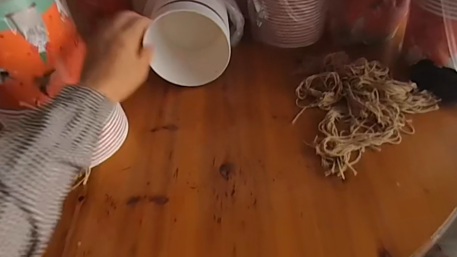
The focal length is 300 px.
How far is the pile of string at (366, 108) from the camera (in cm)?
54.0
